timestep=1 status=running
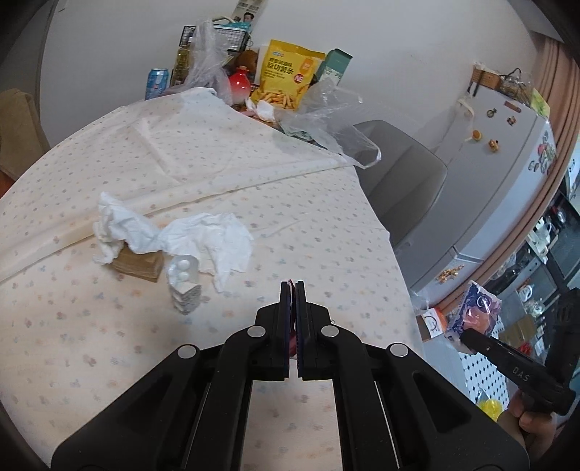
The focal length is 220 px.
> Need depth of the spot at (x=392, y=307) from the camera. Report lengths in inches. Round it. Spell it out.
Ten inches
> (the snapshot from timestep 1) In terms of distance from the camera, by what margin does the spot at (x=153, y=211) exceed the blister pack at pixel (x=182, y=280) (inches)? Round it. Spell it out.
Three inches
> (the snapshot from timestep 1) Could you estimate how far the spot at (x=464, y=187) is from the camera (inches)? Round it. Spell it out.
Thirty-three inches
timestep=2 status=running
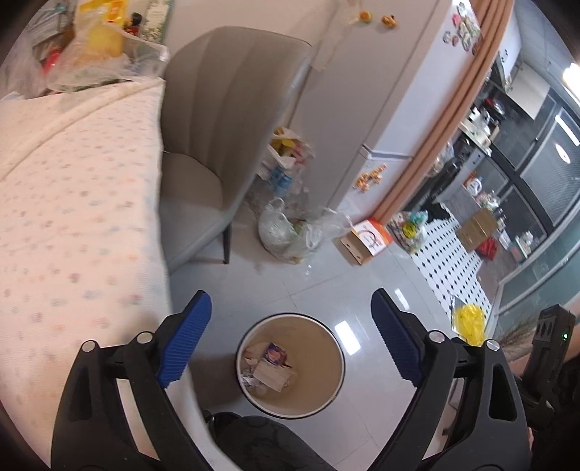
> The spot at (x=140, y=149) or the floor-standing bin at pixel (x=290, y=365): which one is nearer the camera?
The spot at (x=140, y=149)
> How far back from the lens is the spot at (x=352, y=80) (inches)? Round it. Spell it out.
Twenty-nine inches
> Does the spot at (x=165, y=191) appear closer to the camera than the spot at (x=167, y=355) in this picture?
No
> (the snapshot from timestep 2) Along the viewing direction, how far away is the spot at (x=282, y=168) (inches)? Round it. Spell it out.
Thirty-seven inches
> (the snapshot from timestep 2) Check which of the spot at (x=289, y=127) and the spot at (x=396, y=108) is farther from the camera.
The spot at (x=289, y=127)
